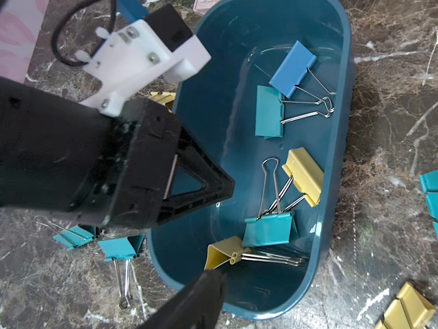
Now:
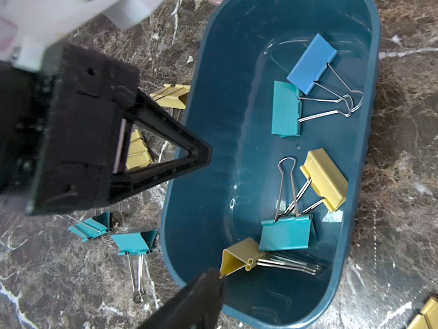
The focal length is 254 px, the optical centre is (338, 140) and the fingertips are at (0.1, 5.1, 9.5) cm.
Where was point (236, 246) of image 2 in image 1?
[221, 243]
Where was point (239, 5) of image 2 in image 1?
[222, 15]
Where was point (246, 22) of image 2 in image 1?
[230, 31]
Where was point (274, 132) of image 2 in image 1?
[258, 134]
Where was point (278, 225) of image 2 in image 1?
[261, 222]
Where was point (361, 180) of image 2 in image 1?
[340, 176]
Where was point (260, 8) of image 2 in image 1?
[243, 18]
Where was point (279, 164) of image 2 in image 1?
[262, 165]
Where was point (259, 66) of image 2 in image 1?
[243, 72]
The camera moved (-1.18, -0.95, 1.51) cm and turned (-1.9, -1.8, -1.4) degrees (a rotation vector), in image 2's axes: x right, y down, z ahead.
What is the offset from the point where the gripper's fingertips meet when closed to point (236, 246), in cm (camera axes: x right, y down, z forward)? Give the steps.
In image 1: (221, 243)
Lens distortion: small
Corrected for the turn = (221, 243) rotated by (1.9, 1.8, 1.4) degrees = (230, 229)
Parallax in y = 229 - 246 = -17 px
Pixels from centre = 229 - 140 = 89 px
Depth = (focal length × move down - pixels from centre × move ahead) / parallax = (254 × (-0.95) - 89 × 1.51) / (-17) = (-241.3 - 134.39) / (-17) = -375.69 / (-17) = 22.1 cm
Right of the camera ≈ -8.9 cm
Down from the camera ≈ 8.7 cm
From the fingertips = (right, down, depth) - fingertips = (-8.9, 8.7, 22.1) - (0.1, 5.1, 9.5) = (-9.0, 3.6, 12.6) cm
Between the fingers? no
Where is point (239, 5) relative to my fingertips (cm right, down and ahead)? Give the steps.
In image 1: (222, 15)
Lens distortion: small
Corrected for the turn = (222, 15) rotated by (1.9, 1.8, 1.4) degrees = (233, 3)
Parallax in x = 233 - 239 = -6 px, too small to triangulate
Depth by eye ≈ 23.5 cm
Right of the camera ≈ -9.2 cm
Down from the camera ≈ -11.6 cm
From the fingertips = (right, down, depth) - fingertips = (-9.2, -11.6, 23.5) - (0.1, 5.1, 9.5) = (-9.3, -16.7, 14.0) cm
Between the fingers? no
